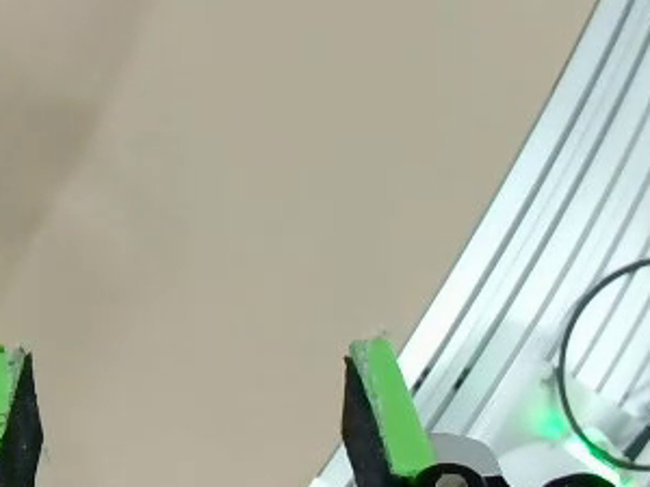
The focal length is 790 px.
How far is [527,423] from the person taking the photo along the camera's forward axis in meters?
0.655

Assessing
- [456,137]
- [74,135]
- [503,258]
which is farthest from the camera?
[503,258]

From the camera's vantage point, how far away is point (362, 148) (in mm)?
470

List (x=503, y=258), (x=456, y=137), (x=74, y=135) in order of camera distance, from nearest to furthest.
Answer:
(x=74, y=135), (x=456, y=137), (x=503, y=258)

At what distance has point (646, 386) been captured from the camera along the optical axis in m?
0.672

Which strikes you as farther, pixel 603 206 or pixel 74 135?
pixel 603 206

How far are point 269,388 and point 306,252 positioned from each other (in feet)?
0.282

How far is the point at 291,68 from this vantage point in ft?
1.509

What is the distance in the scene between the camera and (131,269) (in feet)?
1.496

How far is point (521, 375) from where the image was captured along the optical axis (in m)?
0.653

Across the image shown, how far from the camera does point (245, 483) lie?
18.76 inches

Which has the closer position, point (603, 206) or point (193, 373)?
point (193, 373)

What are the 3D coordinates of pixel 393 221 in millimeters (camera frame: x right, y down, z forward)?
(42, -13, 476)

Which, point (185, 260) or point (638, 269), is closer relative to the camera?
point (185, 260)

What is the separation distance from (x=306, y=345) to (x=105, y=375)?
0.123m

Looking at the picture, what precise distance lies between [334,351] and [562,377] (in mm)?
260

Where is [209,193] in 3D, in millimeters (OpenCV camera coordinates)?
(-68, -29, 459)

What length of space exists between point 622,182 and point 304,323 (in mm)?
340

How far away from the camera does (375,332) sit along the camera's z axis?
1.575 ft

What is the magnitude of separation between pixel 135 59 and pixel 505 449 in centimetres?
44.3

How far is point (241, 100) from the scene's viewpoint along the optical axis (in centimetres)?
45.7

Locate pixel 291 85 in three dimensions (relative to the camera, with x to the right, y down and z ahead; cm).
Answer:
(-1.9, -9.4, 46.1)

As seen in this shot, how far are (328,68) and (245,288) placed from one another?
0.462ft
